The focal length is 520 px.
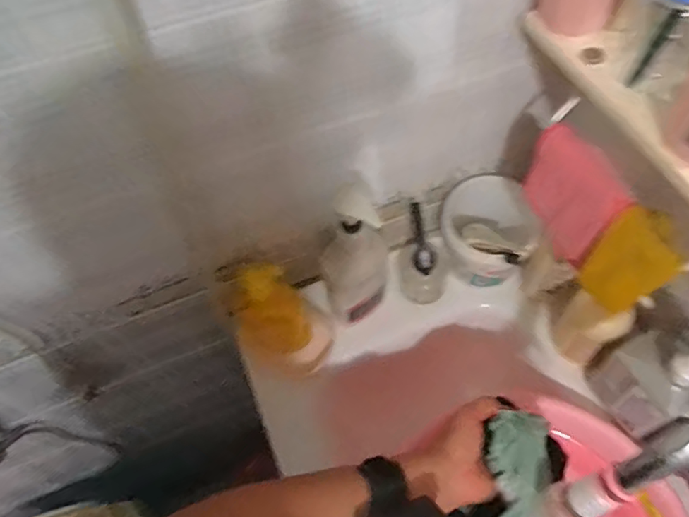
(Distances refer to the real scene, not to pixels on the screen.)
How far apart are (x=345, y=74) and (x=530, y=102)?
0.892 ft

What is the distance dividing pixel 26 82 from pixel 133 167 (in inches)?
4.43

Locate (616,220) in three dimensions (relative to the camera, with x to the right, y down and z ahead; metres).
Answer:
(0.246, -0.035, 0.452)

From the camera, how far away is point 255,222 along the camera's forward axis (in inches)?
24.70

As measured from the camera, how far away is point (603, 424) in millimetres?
622

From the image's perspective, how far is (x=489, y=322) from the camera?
29.28 inches

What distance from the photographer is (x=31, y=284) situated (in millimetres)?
595

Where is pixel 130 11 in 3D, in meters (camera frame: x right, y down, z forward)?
(-0.155, -0.180, 0.396)

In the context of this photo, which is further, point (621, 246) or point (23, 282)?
point (23, 282)

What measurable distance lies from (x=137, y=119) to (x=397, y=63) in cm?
24.7

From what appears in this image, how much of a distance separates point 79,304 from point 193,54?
1.187 ft

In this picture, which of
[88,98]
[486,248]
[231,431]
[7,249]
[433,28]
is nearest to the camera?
[88,98]

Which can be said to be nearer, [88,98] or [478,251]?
[88,98]

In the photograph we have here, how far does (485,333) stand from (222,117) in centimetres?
46.8

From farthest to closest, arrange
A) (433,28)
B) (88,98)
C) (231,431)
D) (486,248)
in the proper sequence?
1. (231,431)
2. (486,248)
3. (433,28)
4. (88,98)

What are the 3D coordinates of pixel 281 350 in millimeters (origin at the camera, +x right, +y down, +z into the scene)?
(-85, 126, 727)

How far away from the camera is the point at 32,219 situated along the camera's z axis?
52.1 centimetres

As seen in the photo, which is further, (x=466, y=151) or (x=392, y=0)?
(x=466, y=151)

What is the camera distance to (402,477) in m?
0.464

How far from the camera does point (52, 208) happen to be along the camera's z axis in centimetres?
52.1

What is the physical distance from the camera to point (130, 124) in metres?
0.478

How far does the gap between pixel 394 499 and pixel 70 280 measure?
0.425m

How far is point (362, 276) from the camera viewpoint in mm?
628
